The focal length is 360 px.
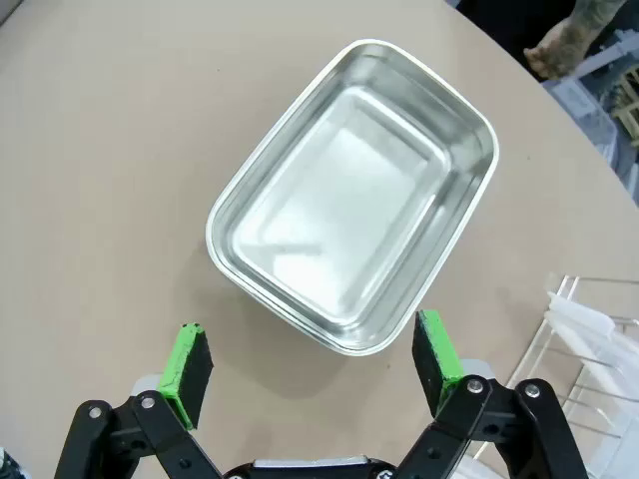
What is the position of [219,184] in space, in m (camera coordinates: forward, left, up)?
(0.247, 0.071, 0.044)

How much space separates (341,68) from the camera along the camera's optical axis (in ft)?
0.77

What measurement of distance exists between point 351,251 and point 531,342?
0.19 m

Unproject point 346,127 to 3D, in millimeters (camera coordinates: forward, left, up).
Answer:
(266, -21, 90)

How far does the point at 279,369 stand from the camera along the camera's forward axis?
24.4 centimetres

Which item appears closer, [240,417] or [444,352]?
[444,352]

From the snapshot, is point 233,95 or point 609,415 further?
point 609,415

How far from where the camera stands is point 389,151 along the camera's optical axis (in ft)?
0.89

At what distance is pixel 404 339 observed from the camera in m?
0.26

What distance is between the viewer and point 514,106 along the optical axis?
298 mm

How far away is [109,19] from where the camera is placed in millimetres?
239

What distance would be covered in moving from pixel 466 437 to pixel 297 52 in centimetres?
28.3

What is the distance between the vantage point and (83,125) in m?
0.23

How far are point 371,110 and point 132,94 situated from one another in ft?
0.62

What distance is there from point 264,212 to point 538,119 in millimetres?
284

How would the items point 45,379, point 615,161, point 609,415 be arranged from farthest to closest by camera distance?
point 615,161 → point 609,415 → point 45,379

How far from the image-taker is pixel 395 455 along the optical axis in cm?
25.2

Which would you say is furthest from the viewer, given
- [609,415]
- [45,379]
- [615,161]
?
[615,161]

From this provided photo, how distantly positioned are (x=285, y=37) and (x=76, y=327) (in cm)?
28.0

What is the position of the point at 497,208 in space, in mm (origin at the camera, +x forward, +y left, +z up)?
(284, -152, 33)

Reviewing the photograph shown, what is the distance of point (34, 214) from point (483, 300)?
0.37 metres

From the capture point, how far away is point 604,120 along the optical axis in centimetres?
141.5

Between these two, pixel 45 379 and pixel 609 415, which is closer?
pixel 45 379
